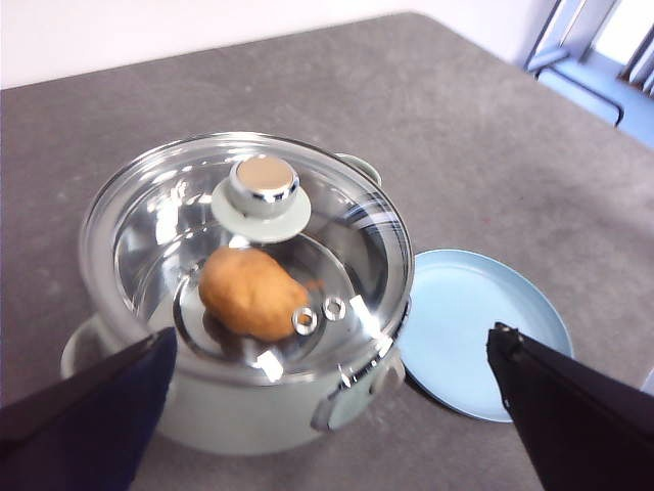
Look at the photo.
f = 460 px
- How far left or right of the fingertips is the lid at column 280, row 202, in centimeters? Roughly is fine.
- 4 centimeters left, roughly.
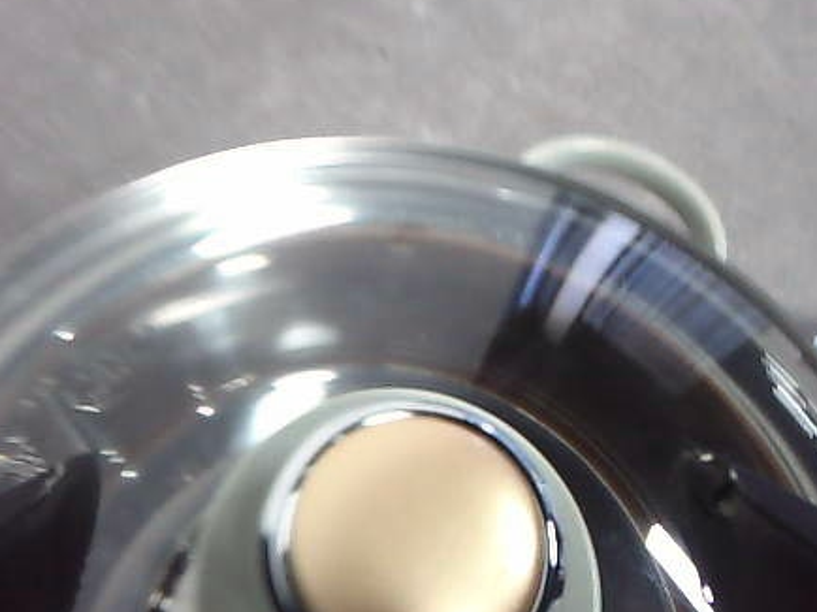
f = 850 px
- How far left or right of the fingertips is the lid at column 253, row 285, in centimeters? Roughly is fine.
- 4 centimeters left, roughly.
